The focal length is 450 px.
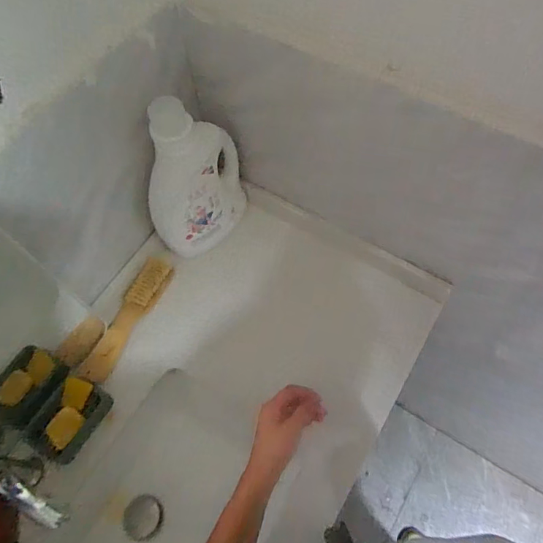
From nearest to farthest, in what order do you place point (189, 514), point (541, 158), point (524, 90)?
point (524, 90) < point (541, 158) < point (189, 514)

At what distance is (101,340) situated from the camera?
75.9cm

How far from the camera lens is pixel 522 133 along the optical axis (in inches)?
18.57

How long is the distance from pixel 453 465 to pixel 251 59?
1.256 metres

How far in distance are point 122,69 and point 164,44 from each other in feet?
0.263

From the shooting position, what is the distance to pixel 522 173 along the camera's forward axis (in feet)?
1.689

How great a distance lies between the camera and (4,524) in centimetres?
65.0

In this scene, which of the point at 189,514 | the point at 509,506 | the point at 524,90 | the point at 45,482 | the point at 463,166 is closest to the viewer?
the point at 524,90

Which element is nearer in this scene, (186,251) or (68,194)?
(68,194)

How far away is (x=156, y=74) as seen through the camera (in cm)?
61.1

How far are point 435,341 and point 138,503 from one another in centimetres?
93.4

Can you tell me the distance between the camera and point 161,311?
795 millimetres

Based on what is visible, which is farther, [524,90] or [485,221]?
[485,221]

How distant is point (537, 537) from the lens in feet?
3.988

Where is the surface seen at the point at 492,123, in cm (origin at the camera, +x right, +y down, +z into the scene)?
(23.9, -16.0, 48.3)

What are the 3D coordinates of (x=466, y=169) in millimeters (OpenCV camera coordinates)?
(242, -127, 555)

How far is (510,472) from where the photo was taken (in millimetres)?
1289

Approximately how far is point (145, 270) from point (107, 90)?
31.7 cm

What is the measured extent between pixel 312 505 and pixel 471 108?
0.554 meters

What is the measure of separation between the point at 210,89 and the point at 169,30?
0.334ft

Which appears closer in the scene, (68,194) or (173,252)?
(68,194)

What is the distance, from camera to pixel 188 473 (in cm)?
79.7

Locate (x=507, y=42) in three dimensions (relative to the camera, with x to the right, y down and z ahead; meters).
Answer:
(0.222, -0.216, 0.418)
